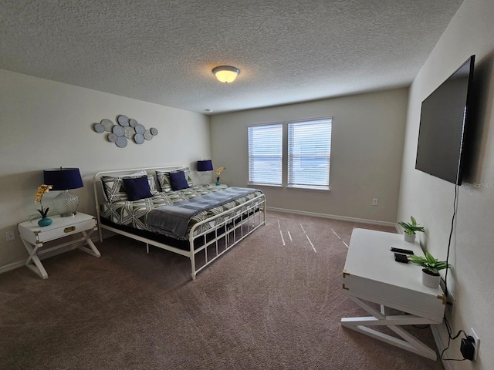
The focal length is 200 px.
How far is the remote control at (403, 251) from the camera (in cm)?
183.8
